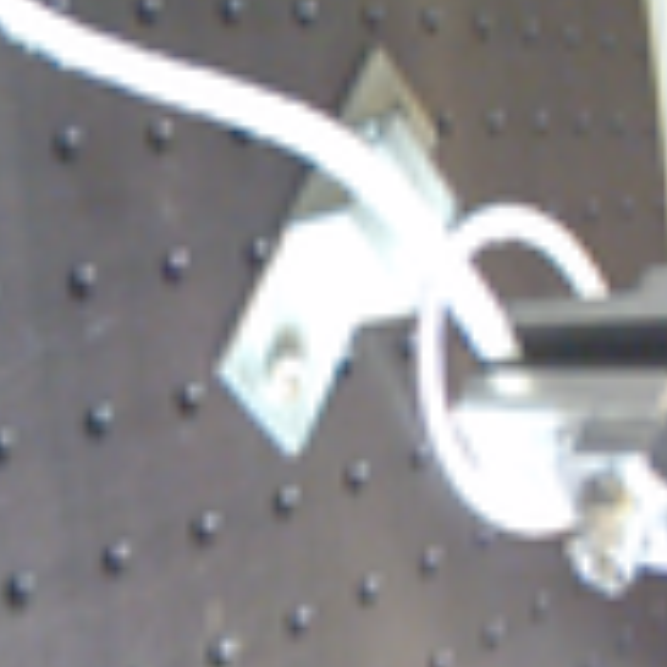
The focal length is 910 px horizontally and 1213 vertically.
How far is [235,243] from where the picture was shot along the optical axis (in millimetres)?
229

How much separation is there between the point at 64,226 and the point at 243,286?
1.94 inches

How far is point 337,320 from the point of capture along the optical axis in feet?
0.799

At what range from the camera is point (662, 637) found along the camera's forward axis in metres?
0.347

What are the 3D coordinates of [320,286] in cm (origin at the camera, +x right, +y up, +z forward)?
(-0.3, 0.9, 24.0)

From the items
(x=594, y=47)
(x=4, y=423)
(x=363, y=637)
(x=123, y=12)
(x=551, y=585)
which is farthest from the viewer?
(x=594, y=47)

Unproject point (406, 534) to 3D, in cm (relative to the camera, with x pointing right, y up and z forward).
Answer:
(2.1, -4.4, 26.0)

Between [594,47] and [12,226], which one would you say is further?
[594,47]

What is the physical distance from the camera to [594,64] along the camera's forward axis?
1.085 ft

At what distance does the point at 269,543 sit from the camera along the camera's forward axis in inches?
9.09

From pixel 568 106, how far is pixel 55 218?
0.195 meters

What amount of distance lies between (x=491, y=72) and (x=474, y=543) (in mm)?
115

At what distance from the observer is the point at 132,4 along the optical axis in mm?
214

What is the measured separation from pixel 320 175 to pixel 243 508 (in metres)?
0.069

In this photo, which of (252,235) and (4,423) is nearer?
(4,423)

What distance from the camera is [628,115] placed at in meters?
0.344

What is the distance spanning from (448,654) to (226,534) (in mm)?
85

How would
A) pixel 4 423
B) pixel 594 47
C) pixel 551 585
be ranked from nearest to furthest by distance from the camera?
pixel 4 423 → pixel 551 585 → pixel 594 47

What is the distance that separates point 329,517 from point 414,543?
0.106 ft

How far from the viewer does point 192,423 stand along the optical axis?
21.8cm

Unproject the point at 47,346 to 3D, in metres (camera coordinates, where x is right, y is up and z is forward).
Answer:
(-0.064, -0.002, 0.197)

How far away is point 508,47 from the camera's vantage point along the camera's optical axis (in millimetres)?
299

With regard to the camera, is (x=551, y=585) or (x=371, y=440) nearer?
(x=371, y=440)
